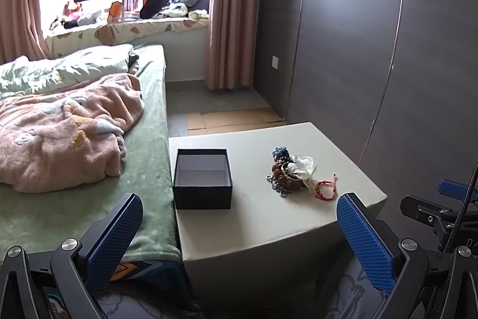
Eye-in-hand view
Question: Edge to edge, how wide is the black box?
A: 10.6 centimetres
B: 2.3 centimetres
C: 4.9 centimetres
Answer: A

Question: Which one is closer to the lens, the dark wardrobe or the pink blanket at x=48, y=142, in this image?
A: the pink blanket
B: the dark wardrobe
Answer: A

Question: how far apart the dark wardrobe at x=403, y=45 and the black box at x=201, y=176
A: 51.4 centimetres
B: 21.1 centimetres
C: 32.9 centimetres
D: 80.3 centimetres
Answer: D

